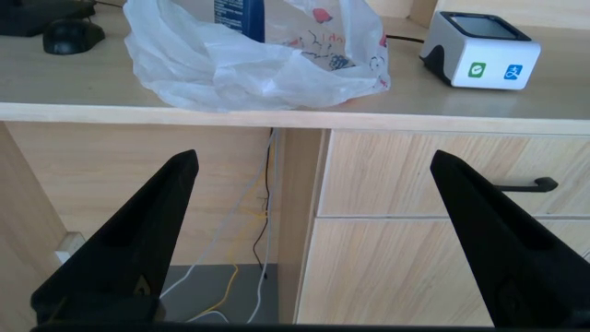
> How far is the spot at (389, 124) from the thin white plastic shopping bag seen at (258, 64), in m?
0.152 metres.
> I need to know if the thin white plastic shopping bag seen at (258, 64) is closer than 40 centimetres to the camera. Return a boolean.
True
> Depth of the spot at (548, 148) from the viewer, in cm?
31.5 centimetres.
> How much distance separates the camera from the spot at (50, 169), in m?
0.866 metres.
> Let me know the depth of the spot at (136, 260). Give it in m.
0.075 metres.
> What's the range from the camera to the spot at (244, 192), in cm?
94.6 centimetres.
